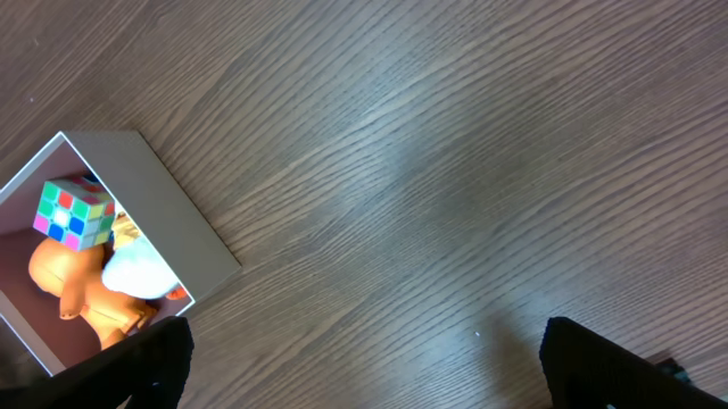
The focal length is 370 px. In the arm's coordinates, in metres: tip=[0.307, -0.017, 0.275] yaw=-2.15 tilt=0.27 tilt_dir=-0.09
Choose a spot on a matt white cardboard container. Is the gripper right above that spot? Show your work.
Matt white cardboard container: pixel (109, 153)
Where the gripper would land: (398, 184)
Offset right in the picture ≈ -0.273 m
Offset up in the picture ≈ 0.030 m
Picture right, in the arm's axes = (cos(yaw), sin(yaw)) = (cos(-2.15), sin(-2.15)) = (-0.547, -0.837)
Picture up, in the arm's axes = (-sin(yaw), cos(yaw)) = (0.837, -0.547)
Move = offset right * picture right + offset up * picture up = -0.273 * (-0.547, -0.837) + 0.030 * (0.837, -0.547) = (0.174, 0.212) m
Goal = tip + move = (0.307, -0.017) + (0.174, 0.212) = (0.481, 0.195) m
Length of the move = sqrt(0.174^2 + 0.212^2) = 0.274 m
Lined up (within 0.02 m)? 0.274 >= 0.02, so no
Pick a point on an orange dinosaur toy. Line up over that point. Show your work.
Orange dinosaur toy: pixel (64, 268)
Where the gripper would land: (398, 184)
Offset right in the picture ≈ -0.348 m
Offset up in the picture ≈ -0.093 m
Picture right, in the arm's axes = (cos(yaw), sin(yaw)) = (cos(-2.15), sin(-2.15)) = (-0.547, -0.837)
Picture up, in the arm's axes = (-sin(yaw), cos(yaw)) = (0.837, -0.547)
Move = offset right * picture right + offset up * picture up = -0.348 * (-0.547, -0.837) + (-0.093) * (0.837, -0.547) = (0.113, 0.342) m
Goal = tip + move = (0.307, -0.017) + (0.113, 0.342) = (0.420, 0.325) m
Length of the move = sqrt(0.113^2 + 0.342^2) = 0.360 m
Already lined up (within 0.02 m)? 0.360 >= 0.02, so no
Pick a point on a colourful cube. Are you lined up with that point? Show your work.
Colourful cube: pixel (74, 216)
Where the gripper would land: (398, 184)
Offset right in the picture ≈ -0.325 m
Offset up in the picture ≈ -0.035 m
Picture right, in the arm's axes = (cos(yaw), sin(yaw)) = (cos(-2.15), sin(-2.15)) = (-0.547, -0.837)
Picture up, in the arm's axes = (-sin(yaw), cos(yaw)) = (0.837, -0.547)
Move = offset right * picture right + offset up * picture up = -0.325 * (-0.547, -0.837) + (-0.035) * (0.837, -0.547) = (0.148, 0.291) m
Goal = tip + move = (0.307, -0.017) + (0.148, 0.291) = (0.455, 0.274) m
Length of the move = sqrt(0.148^2 + 0.291^2) = 0.326 m
Lined up (within 0.02 m)? 0.326 >= 0.02, so no
